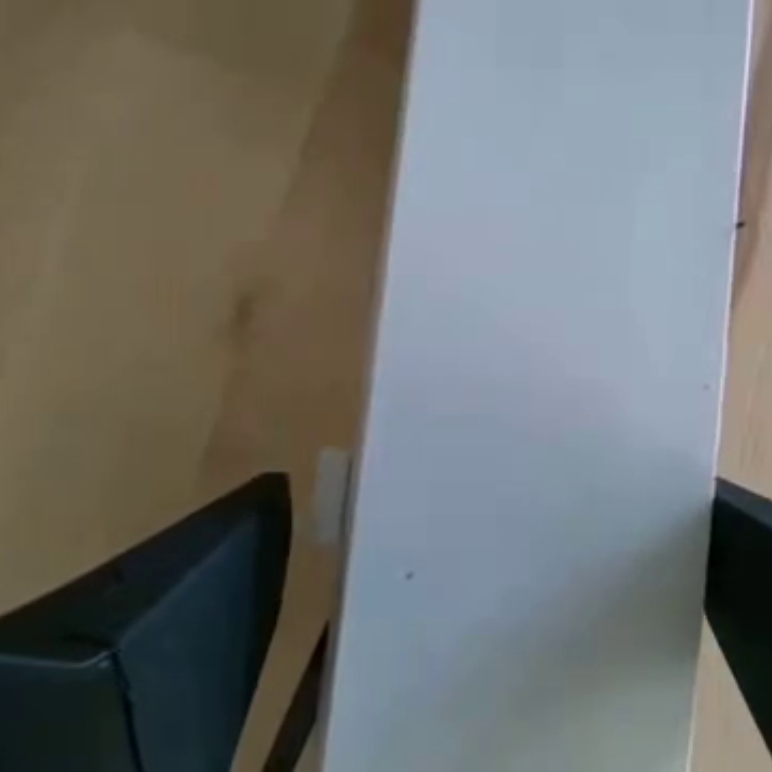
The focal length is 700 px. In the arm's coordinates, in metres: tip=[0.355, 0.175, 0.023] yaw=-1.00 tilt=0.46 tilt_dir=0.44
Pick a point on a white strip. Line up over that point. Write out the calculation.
White strip: at (524, 599)
Spot straight below the gripper: (496, 506)
Error right in the picture ~ -0.001 m
Error up in the picture ~ -0.009 m
Picture right, in the arm's axes = (cos(yaw), sin(yaw)) = (cos(-1.00), sin(-1.00)) = (0.540, -0.841)
Picture up, in the arm's axes = (-sin(yaw), cos(yaw)) = (0.841, 0.540)
Move = error right * picture right + error up * picture up = -0.001 * (0.540, -0.841) + (-0.009) * (0.841, 0.540) = (-0.008, -0.004) m
Goal = tip + move = (0.355, 0.175) + (-0.008, -0.004) = (0.347, 0.171) m
Length of the move = sqrt((-0.008)**2 + (-0.004)**2) = 0.009 m
Lined up before moving (within 0.02 m)? 0.009 < 0.02, so yes
